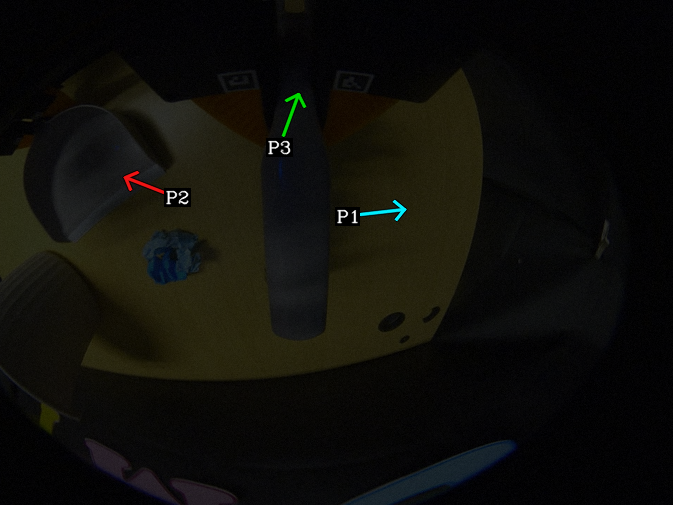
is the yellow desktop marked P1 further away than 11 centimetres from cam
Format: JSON {"answer": true}
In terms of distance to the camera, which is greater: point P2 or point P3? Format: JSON {"answer": "point P2"}
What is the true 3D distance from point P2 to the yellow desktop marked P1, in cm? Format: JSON {"answer_cm": 33}
